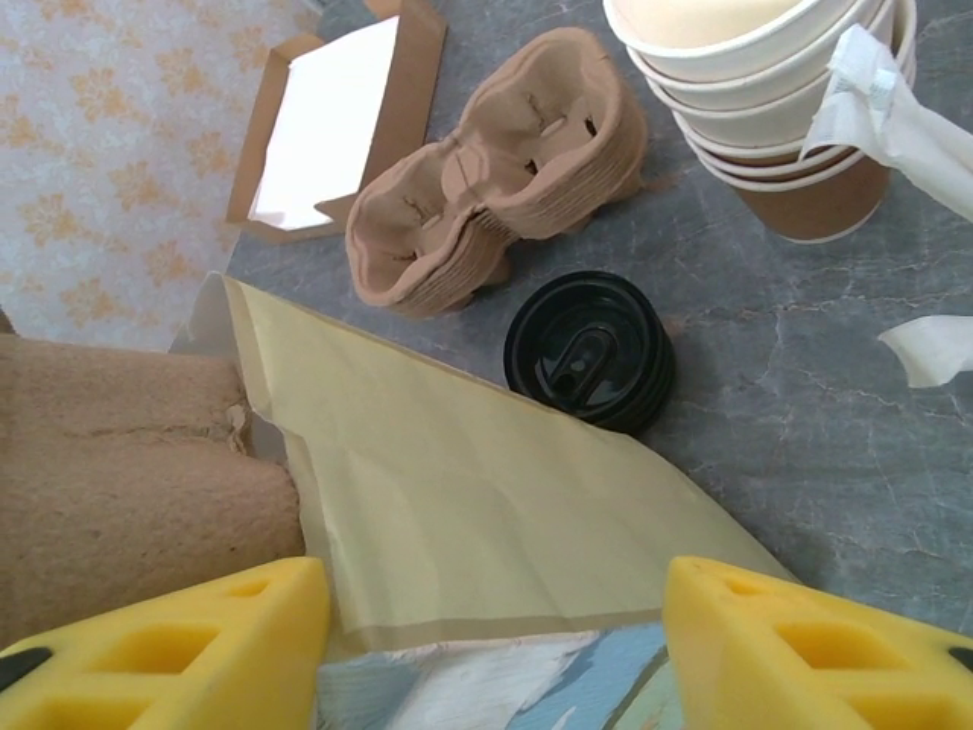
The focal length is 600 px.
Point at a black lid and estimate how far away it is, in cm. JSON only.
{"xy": [589, 349], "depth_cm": 33.9}
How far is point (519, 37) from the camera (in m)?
0.498
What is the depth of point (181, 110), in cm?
69.1
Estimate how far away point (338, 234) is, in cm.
58.0
